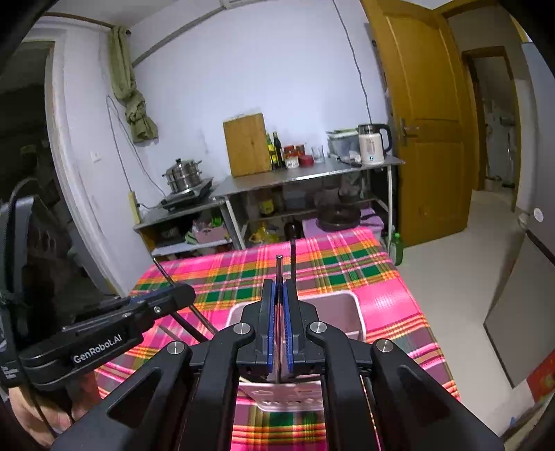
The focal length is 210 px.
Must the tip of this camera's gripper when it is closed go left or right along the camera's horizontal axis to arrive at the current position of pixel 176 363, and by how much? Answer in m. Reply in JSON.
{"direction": "left", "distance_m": 0.035}

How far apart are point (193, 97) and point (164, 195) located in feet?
2.86

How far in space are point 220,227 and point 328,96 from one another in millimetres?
1221

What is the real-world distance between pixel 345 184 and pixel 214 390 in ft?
5.10

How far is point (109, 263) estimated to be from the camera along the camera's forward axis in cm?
107.8

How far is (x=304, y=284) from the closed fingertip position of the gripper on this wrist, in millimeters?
339

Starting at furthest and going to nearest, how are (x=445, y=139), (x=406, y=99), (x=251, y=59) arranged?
1. (x=251, y=59)
2. (x=445, y=139)
3. (x=406, y=99)

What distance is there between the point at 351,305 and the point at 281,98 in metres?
1.55

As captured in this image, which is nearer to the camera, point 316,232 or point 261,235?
point 316,232

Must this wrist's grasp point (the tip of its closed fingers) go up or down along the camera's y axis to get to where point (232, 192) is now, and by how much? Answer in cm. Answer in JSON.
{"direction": "up", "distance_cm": 27.8}

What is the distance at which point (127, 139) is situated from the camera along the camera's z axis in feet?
4.01

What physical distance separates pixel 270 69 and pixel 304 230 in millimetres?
1238

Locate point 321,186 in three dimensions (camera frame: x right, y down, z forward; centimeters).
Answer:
(33.2, -34.7, 155.2)

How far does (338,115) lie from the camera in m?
1.38

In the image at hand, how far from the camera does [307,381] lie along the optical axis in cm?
17.3

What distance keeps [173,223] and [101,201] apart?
60.3 centimetres

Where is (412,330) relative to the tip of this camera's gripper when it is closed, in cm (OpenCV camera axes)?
(22.5, 12.4, 14.6)

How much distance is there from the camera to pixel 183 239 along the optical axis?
4.765 feet

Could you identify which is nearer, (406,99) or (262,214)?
(406,99)

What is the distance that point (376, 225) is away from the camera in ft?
4.29

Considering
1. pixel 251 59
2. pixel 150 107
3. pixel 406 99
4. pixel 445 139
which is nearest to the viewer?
pixel 406 99

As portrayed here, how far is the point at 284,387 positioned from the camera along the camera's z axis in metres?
0.17

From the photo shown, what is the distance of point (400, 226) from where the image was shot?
1.37 metres

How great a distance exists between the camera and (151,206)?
1514mm

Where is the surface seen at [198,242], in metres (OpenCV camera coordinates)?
(-0.526, 0.061, 1.375)

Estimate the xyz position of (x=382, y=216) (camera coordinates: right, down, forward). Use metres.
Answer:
(0.743, -0.119, 1.369)

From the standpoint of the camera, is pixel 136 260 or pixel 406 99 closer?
pixel 406 99
